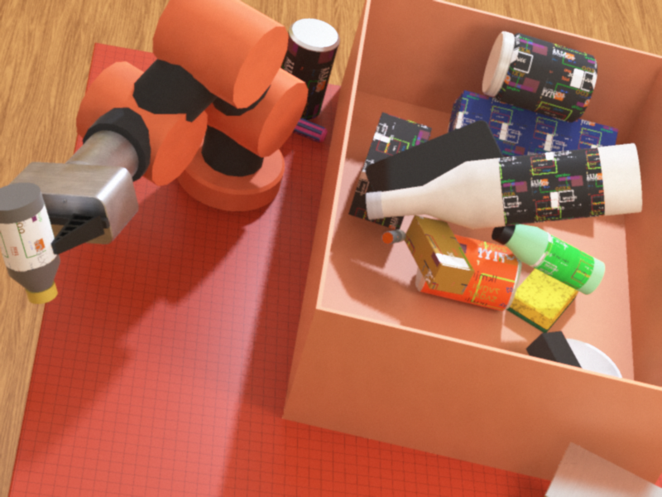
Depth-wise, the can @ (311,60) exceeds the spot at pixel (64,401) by 0.34 metres.
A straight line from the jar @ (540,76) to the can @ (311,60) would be 0.29 metres long.
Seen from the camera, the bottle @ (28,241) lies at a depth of 1.44 metres.
